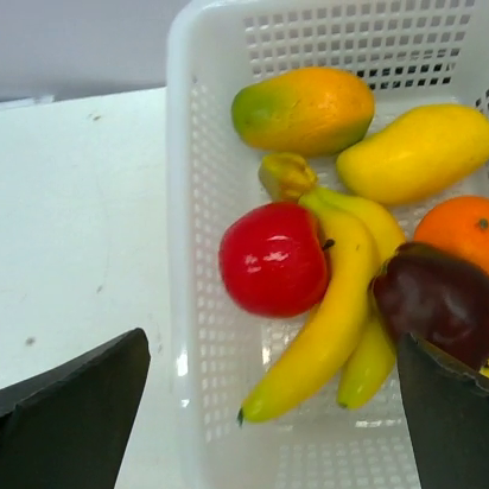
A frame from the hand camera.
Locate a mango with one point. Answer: 303,109
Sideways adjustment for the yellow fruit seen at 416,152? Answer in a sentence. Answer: The left/right gap between the gripper fingers and the yellow fruit seen at 416,152 measures 9.6 cm right.
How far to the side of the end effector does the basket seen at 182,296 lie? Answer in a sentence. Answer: The lateral shift required before the jaws line up with the basket seen at 182,296 is 6.1 cm left.
